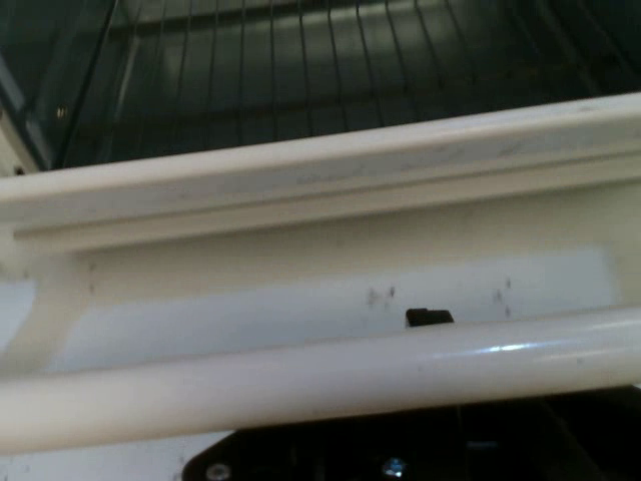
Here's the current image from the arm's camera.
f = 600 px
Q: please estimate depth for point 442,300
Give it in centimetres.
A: About 37.5 cm.
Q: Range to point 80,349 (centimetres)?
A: 38.0 cm or so.
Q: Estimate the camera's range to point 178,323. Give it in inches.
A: Roughly 15.1 in from the viewpoint.
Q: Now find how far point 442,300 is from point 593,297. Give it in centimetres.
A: approx 8.9 cm
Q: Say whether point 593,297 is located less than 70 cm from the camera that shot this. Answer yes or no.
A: yes
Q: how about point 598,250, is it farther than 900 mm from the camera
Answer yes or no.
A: no
